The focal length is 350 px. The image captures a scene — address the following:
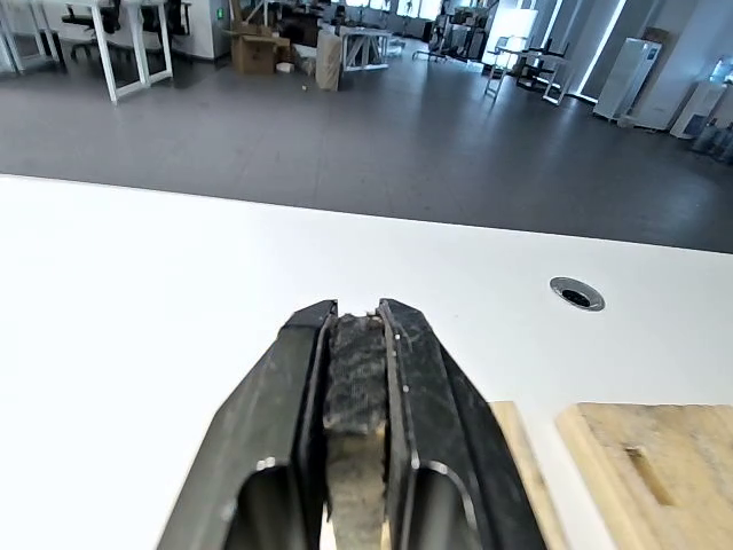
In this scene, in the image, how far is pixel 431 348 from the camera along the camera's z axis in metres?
0.070

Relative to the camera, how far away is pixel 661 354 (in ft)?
1.110

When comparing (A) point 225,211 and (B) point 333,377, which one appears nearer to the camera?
(B) point 333,377

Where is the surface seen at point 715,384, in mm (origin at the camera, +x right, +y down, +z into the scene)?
(322, 84, 318)

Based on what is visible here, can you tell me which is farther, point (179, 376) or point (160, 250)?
point (160, 250)

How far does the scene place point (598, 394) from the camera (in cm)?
28.8

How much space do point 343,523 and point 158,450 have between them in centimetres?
18.5

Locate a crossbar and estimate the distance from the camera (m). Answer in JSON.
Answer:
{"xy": [354, 384], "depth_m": 0.067}

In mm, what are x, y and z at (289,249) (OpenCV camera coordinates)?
(-88, -50, 384)

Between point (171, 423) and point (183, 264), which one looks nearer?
point (171, 423)

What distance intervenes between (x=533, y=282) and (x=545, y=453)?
21.7 centimetres

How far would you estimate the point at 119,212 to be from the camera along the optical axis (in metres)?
0.389

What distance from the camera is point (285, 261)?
0.365 m

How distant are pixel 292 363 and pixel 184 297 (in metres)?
0.282

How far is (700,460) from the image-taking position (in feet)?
0.728

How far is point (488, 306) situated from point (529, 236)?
19.4cm

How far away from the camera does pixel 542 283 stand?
0.404 meters

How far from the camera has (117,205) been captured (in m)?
0.399
